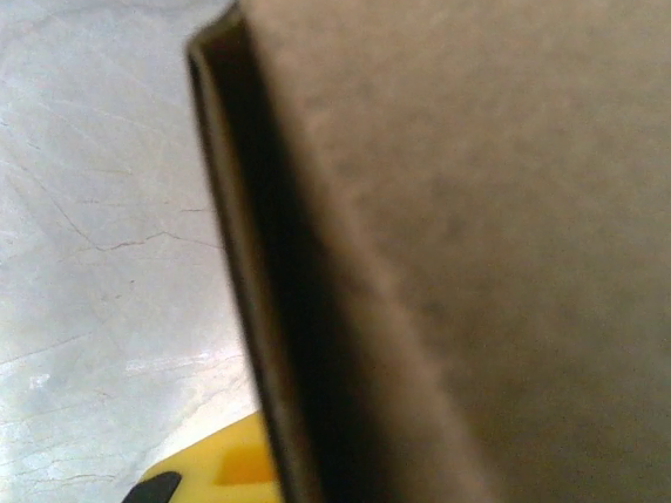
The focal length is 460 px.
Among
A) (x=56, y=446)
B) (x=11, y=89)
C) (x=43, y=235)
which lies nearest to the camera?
(x=11, y=89)

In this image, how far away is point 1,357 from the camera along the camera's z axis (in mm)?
245

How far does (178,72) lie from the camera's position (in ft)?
0.790

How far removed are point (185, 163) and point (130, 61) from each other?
0.189ft

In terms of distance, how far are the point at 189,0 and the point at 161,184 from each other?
9.7cm

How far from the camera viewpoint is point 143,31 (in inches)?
9.06

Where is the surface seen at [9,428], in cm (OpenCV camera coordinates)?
(-18.5, 10.1, 25.6)

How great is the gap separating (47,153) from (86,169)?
19 millimetres

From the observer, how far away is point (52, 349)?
254 millimetres

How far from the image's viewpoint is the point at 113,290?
257mm

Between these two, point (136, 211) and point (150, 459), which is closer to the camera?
point (136, 211)

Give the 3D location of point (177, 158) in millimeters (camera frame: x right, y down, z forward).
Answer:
(-87, -51, 252)

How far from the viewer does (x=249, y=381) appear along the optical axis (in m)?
0.303

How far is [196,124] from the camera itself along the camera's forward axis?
0.251 meters

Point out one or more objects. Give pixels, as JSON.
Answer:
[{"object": "cardboard wall", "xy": [486, 258]}]

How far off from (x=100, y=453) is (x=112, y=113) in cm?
20.3

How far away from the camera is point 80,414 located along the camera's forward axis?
10.58 inches

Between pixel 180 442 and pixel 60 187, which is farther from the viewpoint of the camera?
pixel 180 442
